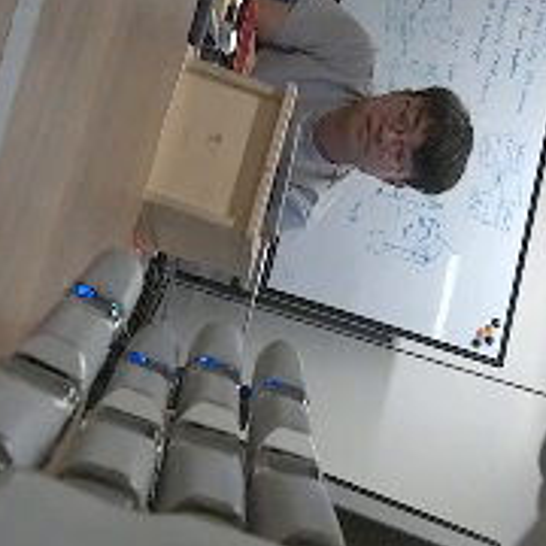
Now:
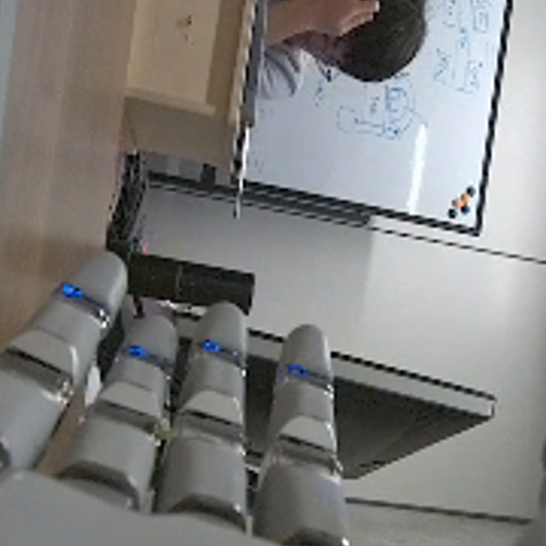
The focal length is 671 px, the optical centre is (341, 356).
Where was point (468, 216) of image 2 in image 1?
[492, 347]
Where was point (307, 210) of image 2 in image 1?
[328, 323]
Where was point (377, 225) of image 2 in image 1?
[400, 347]
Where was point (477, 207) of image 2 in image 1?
[502, 339]
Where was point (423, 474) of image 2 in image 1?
out of view
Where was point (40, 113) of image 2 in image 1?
[32, 210]
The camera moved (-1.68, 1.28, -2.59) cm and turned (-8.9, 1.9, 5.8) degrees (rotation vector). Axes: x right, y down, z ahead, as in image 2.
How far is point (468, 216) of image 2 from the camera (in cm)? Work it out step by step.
In image 1: (492, 347)
Lens distortion: small, but non-square pixels can throw off triangulation
Depth ≈ 208.8 cm
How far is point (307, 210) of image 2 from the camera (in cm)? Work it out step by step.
In image 1: (328, 323)
Lens distortion: small, but non-square pixels can throw off triangulation
Depth ≈ 204.6 cm
